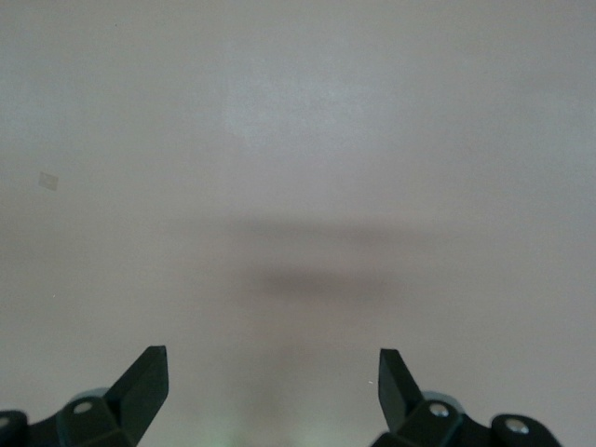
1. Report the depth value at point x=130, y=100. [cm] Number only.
54.4
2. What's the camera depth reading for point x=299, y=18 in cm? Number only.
51.5
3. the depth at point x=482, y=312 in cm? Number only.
59.1
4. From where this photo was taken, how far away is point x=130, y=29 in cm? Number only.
52.5
